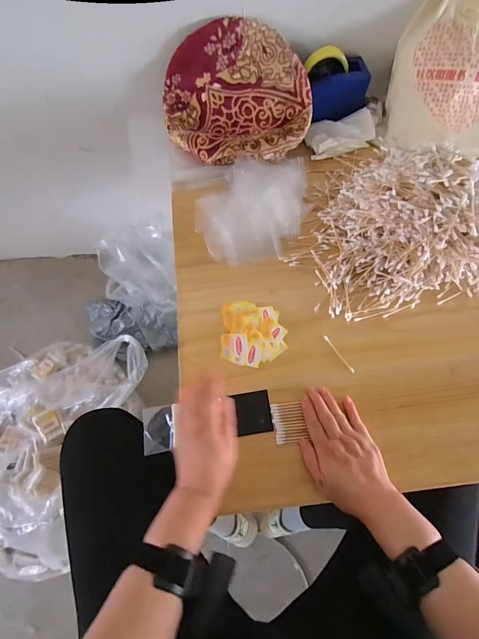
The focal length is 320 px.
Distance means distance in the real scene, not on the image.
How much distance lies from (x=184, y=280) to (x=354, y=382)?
1.089 ft

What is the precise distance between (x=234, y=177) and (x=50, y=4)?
1035mm

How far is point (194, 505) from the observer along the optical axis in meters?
0.358

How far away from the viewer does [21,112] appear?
1.105 metres

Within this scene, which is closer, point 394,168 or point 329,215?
point 394,168

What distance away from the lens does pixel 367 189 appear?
49.9cm

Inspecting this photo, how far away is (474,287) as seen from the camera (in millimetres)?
567

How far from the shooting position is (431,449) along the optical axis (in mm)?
494

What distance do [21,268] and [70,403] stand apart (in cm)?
65.0

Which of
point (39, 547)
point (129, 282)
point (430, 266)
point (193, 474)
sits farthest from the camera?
point (129, 282)

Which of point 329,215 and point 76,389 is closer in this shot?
point 329,215

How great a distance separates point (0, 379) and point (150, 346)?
1.372ft

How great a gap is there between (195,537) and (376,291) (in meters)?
0.447

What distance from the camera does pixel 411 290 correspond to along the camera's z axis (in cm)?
54.9

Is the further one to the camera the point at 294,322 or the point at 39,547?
the point at 39,547

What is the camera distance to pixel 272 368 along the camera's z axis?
511mm

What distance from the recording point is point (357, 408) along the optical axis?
0.494 m

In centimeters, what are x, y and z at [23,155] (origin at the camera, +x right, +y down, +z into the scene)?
(-75.2, -57.2, 112.8)

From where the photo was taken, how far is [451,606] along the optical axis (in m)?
0.318

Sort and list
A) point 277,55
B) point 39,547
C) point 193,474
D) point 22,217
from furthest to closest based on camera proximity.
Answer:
point 22,217 > point 39,547 > point 277,55 > point 193,474

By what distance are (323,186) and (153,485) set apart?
0.624 metres

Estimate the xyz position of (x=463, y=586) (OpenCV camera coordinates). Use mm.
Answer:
(223, 265, 322)

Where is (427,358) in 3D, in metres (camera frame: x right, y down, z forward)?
(0.309, 0.065, 0.532)
